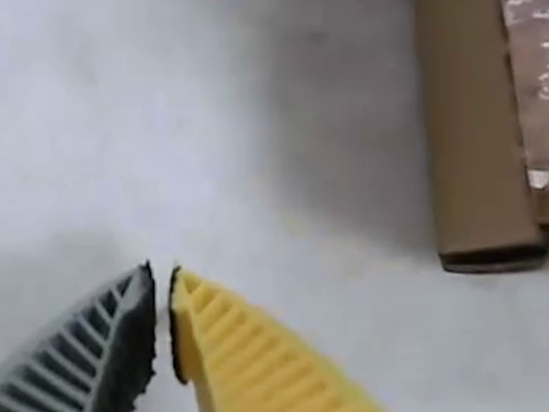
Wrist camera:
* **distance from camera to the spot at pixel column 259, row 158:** 15.7cm
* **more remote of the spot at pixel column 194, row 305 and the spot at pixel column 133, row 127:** the spot at pixel column 133, row 127
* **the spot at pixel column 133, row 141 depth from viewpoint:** 15.6cm
